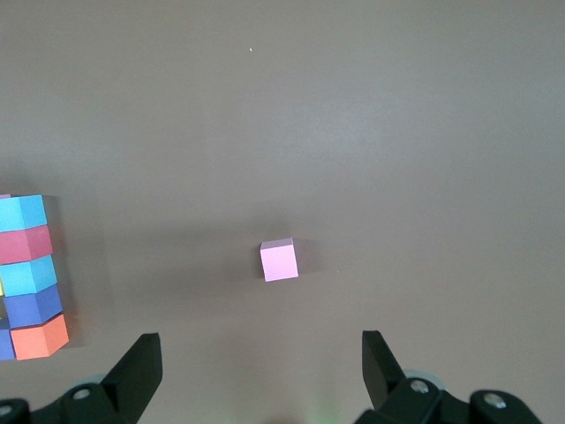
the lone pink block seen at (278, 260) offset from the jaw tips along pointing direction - 44 centimetres
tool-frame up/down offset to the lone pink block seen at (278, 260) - 8 centimetres down
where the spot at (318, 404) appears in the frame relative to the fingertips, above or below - below
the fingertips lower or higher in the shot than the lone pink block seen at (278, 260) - lower
